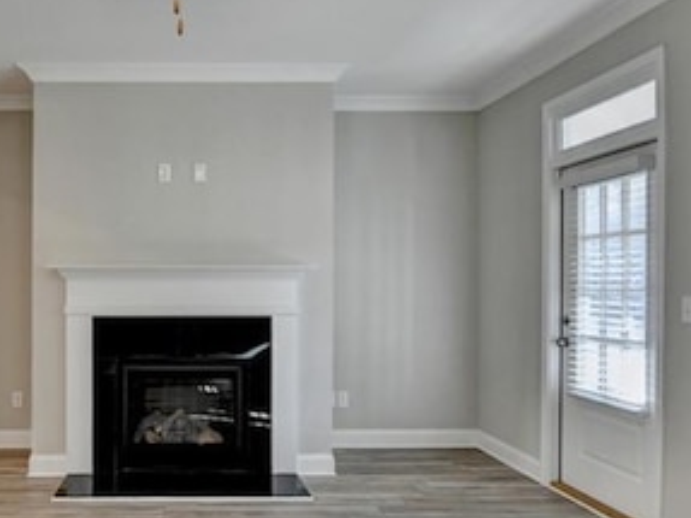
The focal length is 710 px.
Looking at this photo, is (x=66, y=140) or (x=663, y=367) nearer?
(x=663, y=367)

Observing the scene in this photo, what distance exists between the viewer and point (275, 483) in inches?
173

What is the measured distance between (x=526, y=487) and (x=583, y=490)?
0.34 m

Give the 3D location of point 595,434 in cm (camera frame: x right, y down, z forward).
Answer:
(136, 99, 433)

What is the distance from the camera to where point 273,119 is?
4.72 meters

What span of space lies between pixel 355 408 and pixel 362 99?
2.34 metres

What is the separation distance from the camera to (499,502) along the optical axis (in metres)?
4.33

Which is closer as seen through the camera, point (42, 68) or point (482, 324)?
point (42, 68)

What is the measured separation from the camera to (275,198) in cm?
473

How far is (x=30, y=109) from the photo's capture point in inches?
199

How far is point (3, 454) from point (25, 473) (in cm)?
59

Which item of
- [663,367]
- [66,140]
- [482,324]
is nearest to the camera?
[663,367]

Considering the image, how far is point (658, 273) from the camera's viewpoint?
3.75 m

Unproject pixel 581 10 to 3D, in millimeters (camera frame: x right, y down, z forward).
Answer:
(1194, -1307, 4062)

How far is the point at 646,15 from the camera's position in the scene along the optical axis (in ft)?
12.6

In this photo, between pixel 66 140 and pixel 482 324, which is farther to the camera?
pixel 482 324

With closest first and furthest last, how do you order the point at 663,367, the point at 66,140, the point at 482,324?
the point at 663,367 < the point at 66,140 < the point at 482,324

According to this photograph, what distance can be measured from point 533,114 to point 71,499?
12.4 feet

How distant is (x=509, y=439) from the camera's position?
5.20 m

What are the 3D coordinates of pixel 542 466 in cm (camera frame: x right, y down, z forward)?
(118, 130, 475)

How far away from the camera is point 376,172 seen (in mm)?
5581

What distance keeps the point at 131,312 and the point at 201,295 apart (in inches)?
18.1

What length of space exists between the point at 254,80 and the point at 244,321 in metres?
1.59
